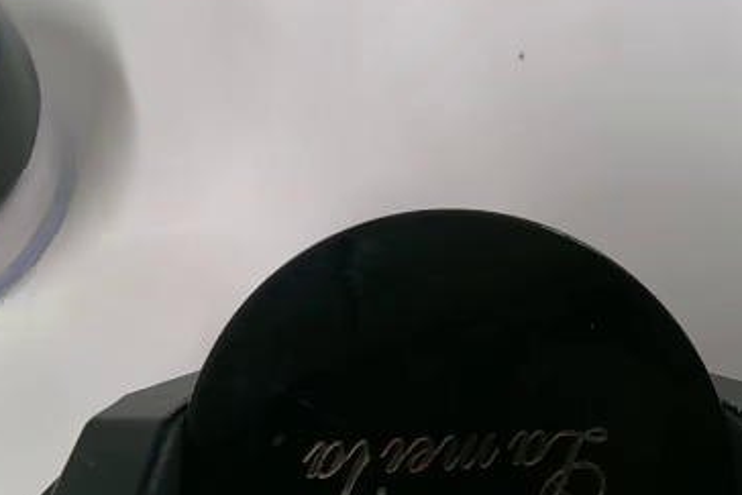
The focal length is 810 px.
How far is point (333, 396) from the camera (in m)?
0.07
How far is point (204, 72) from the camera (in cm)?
13.5
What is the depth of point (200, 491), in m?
0.07
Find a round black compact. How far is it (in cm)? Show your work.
Pixel: (459, 493)
Opposite edges: (184, 490), (732, 490)
Span in the image = 732 - 184 = 548 px
Physical span ≈ 5.0 cm
Depth = focal length * physical span / span in the image = 810 * 5.0 / 548 = 7.4 cm
